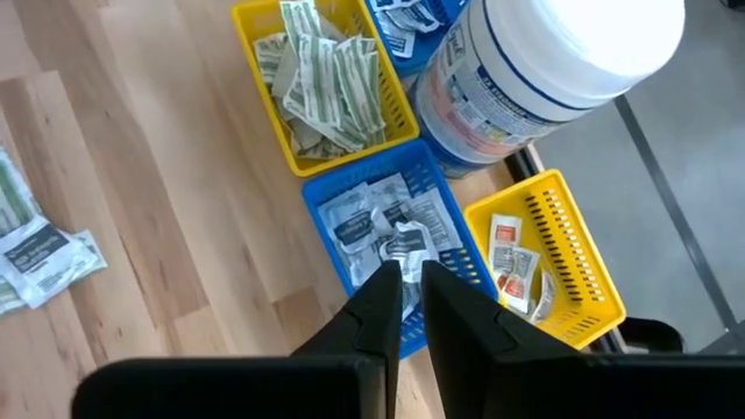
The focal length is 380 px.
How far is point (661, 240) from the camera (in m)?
1.560
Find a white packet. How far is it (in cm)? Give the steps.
Location: (425, 210)
Endpoints: (418, 196), (444, 251)
Size in pixels = sqrt((444 - 418)^2 + (251 - 196)^2) = 61 px
Actual size ≈ 5.5 cm
Depth = focal length * actual size / size in pixels = 380 * 5.5 / 61 = 34.3 cm
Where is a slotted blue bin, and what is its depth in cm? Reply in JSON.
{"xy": [408, 158], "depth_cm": 33.7}
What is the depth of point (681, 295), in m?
1.535
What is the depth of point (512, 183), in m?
0.404
